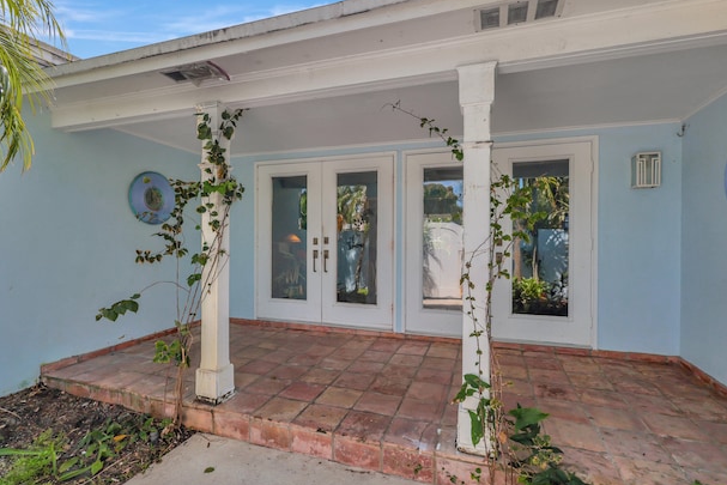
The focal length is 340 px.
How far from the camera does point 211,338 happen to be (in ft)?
7.51

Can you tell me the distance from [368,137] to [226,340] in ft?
7.55

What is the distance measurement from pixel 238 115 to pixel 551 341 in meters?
3.34

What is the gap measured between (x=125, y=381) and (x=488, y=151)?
3.01m

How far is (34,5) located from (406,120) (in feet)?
7.85

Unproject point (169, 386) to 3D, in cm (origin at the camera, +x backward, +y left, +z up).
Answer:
(-246, 143, -106)

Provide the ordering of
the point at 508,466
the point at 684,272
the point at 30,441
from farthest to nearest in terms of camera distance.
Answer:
the point at 684,272, the point at 30,441, the point at 508,466

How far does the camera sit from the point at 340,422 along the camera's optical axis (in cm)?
197

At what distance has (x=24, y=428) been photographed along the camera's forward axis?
2221 millimetres

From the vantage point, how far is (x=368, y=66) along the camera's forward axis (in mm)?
1970

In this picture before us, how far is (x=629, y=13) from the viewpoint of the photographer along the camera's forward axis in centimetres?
157

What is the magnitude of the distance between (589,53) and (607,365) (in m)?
2.51

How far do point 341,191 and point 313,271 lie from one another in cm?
99

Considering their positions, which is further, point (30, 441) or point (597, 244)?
point (597, 244)

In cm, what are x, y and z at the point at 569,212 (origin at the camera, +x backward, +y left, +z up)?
(-317, -195, 28)

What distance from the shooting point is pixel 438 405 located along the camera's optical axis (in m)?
2.16

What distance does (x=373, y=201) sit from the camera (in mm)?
3753

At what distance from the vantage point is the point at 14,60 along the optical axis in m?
1.73

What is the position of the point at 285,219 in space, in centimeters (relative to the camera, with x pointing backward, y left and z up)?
(-408, 95, 28)

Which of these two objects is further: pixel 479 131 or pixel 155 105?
pixel 155 105

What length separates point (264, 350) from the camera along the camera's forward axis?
323cm

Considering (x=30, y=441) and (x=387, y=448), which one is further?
(x=30, y=441)

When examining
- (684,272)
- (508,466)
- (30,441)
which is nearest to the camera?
(508,466)
